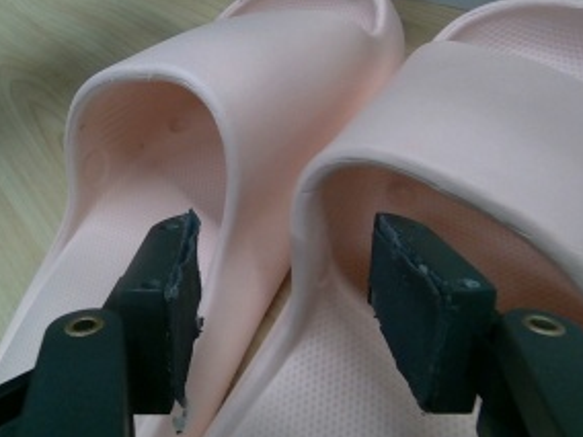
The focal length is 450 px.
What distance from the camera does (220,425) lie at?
15.4 cm

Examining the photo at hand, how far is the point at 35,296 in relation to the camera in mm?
196

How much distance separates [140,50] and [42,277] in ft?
0.528

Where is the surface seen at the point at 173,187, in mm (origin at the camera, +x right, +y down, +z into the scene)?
(-55, -14, 201)

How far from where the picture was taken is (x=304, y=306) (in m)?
0.158

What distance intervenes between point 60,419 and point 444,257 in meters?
0.065

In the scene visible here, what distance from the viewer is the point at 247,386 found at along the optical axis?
0.159m

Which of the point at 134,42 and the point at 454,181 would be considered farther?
the point at 134,42

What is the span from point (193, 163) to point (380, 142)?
111 millimetres

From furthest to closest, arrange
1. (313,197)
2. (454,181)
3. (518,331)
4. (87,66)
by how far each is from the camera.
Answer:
1. (87,66)
2. (313,197)
3. (454,181)
4. (518,331)

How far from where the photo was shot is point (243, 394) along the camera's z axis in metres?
0.158

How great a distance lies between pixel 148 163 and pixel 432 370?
0.167 meters

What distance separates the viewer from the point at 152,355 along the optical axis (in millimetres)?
75

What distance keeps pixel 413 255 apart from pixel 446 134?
0.048 meters

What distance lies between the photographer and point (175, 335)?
0.077 m

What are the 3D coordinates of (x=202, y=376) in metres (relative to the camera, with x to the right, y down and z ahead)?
(-0.031, 0.055, 0.152)

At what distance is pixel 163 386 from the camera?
0.076 metres

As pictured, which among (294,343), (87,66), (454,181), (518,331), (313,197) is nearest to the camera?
(518,331)

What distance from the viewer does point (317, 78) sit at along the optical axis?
16.2cm

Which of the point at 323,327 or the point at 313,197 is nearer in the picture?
the point at 313,197

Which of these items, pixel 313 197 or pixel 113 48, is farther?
pixel 113 48

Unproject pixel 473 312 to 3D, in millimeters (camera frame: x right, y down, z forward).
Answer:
(27, 14, 70)
